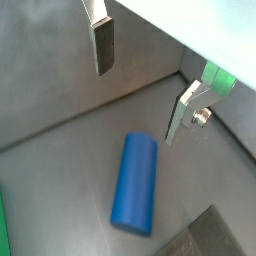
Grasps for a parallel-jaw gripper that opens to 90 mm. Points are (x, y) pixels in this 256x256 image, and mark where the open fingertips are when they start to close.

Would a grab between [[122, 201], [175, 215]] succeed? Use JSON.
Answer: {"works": false, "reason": "finger_hits_object"}

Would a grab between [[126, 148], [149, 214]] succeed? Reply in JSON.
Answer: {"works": false, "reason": "too_narrow"}

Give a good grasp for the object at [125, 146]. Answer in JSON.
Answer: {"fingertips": [[111, 177], [161, 190]]}

